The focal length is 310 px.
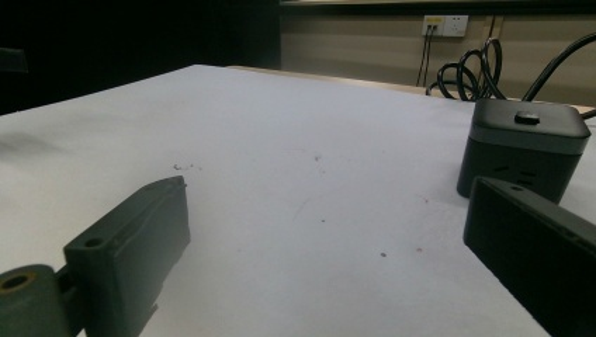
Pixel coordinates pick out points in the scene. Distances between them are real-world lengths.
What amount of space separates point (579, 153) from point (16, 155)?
0.494m

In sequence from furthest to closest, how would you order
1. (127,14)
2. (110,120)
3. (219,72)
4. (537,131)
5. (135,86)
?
(127,14), (219,72), (135,86), (110,120), (537,131)

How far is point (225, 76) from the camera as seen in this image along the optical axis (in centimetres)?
57.1

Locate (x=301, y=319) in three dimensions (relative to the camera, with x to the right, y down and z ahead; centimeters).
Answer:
(0.2, 7.2, 14.4)

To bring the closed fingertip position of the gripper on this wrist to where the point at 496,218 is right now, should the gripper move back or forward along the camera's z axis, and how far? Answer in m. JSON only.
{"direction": "back", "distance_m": 0.034}

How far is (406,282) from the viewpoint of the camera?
15.7cm

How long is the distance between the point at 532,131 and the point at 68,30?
985 mm

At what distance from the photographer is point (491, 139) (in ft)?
0.626

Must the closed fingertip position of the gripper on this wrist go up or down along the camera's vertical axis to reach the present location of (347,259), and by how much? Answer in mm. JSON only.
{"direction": "down", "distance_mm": 45}

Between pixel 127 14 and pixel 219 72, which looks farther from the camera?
pixel 127 14

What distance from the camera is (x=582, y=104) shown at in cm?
117.6

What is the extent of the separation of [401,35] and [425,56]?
0.481ft

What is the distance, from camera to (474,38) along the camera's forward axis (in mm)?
1262

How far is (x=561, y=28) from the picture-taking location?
1120 millimetres

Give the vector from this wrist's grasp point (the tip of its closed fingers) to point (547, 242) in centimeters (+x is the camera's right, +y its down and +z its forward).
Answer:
(4.5, 0.9, -4.7)

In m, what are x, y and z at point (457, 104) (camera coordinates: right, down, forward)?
(0.199, -0.079, 0.379)

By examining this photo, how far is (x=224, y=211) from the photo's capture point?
0.726 feet

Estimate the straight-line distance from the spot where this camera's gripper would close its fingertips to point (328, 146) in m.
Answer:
0.191

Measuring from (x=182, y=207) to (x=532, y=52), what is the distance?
5.026ft

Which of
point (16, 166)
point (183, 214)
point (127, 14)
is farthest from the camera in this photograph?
point (127, 14)

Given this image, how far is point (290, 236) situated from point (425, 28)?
1.426 meters

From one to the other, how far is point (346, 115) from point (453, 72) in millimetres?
1226

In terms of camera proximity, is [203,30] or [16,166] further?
[203,30]

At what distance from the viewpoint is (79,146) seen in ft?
1.121

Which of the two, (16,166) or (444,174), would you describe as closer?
(444,174)

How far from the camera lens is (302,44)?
1678 mm

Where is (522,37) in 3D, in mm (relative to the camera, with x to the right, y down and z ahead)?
(880, -513, 1187)
